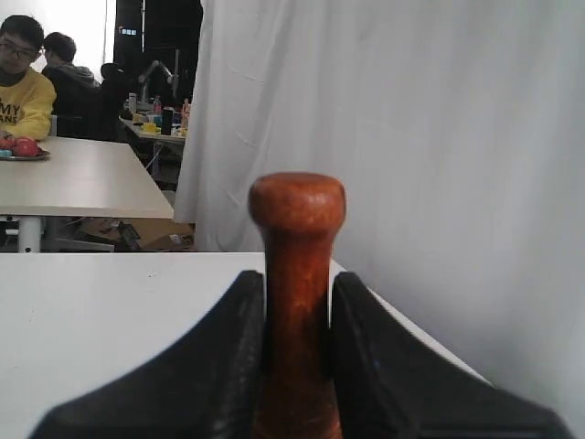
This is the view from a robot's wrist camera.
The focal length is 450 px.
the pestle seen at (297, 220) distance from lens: 0.104 meters
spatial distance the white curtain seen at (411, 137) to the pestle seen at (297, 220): 0.782 meters
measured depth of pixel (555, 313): 0.607 meters
